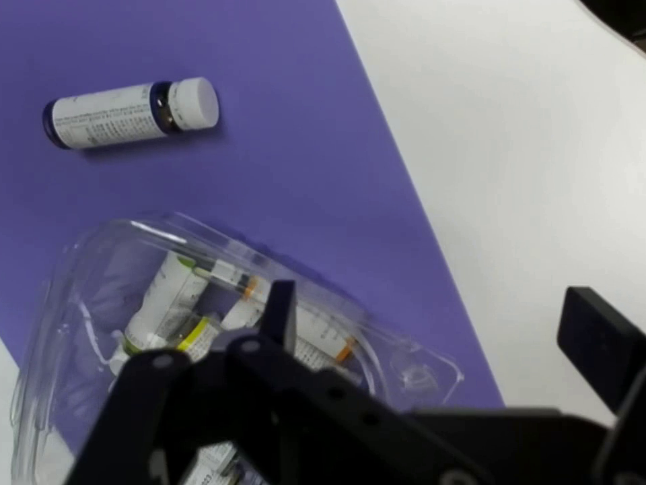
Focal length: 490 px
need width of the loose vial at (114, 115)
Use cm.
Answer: 2.4 centimeters.
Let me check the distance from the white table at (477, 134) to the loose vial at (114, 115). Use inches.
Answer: 6.4 inches.
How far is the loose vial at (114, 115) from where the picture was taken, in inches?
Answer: 8.7 inches.
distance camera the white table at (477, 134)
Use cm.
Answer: 21.7 centimeters.
